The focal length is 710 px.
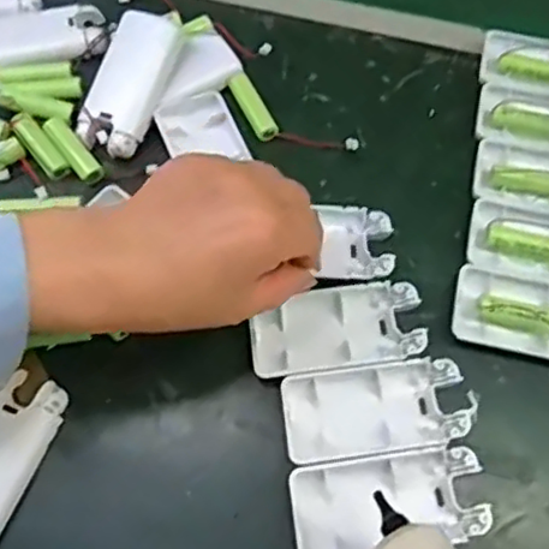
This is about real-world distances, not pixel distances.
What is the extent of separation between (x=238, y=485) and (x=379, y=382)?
0.09m

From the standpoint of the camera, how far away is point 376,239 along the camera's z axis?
422 mm

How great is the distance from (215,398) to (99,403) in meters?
0.06

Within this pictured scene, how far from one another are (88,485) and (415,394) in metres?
0.18

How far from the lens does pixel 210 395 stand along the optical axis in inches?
15.61

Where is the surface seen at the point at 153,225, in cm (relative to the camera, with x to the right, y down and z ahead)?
(-5.4, -2.2, 32.2)

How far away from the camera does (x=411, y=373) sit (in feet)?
1.28

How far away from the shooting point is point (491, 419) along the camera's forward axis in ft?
1.27

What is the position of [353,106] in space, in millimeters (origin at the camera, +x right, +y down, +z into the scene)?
(53, -113, 467)

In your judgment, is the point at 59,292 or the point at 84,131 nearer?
the point at 59,292

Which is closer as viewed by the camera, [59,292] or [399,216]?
[59,292]

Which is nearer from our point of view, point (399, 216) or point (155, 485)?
point (155, 485)

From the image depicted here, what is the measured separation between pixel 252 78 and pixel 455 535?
0.979 ft

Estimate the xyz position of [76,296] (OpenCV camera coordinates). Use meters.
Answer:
(-0.085, 0.009, 0.314)

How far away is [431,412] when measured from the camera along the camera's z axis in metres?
0.38

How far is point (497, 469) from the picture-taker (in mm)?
379

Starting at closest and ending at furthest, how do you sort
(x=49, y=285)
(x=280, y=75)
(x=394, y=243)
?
1. (x=49, y=285)
2. (x=394, y=243)
3. (x=280, y=75)

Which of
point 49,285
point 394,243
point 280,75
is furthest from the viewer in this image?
point 280,75

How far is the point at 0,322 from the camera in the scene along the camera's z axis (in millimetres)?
314

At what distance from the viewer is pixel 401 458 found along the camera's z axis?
0.38 meters

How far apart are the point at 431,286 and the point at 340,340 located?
0.07 metres

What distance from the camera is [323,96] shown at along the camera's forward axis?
1.547 feet

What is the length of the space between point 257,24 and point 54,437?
0.30 metres
